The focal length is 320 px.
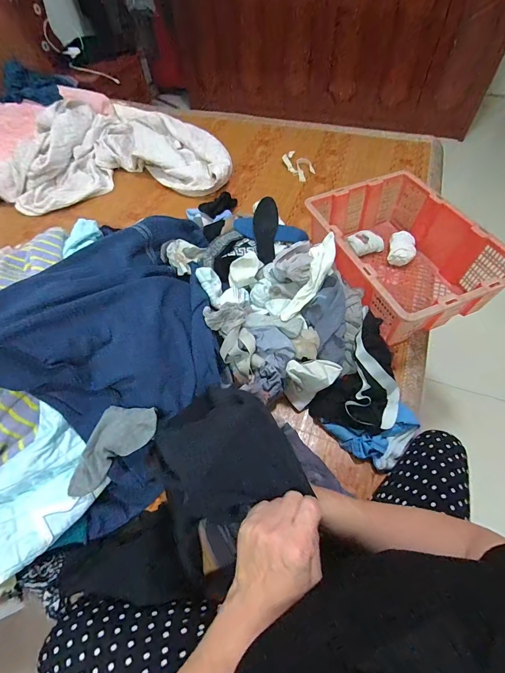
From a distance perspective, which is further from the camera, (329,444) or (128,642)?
(329,444)

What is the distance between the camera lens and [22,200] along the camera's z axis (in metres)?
1.124

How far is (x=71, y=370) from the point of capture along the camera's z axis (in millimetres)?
553

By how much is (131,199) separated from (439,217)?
1.025 m

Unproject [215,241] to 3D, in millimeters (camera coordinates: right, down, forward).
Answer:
(-106, -271, 910)

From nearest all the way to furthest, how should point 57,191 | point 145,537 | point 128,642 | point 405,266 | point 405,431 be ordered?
point 128,642
point 145,537
point 405,431
point 405,266
point 57,191

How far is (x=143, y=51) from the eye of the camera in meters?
2.047

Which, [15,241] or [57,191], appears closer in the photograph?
[15,241]

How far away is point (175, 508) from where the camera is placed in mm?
596

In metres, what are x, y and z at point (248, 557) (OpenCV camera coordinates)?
(-0.004, 0.212, 0.305)

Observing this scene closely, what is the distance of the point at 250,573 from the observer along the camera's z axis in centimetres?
29.7

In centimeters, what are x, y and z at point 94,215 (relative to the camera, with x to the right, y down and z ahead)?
(-56.6, -43.5, 113.7)

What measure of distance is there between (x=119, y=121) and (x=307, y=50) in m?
1.266

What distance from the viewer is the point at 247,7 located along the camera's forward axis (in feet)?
5.740

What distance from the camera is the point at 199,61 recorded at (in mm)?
2034

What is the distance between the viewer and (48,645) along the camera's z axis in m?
0.484

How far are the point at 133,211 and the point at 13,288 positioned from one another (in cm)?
69.0

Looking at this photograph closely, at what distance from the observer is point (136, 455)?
0.600 metres

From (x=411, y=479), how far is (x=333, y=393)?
0.216m

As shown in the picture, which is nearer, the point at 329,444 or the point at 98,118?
the point at 329,444

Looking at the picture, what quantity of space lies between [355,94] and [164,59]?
1261 millimetres

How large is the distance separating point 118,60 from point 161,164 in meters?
0.976

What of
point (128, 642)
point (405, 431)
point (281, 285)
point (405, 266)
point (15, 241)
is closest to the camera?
point (128, 642)
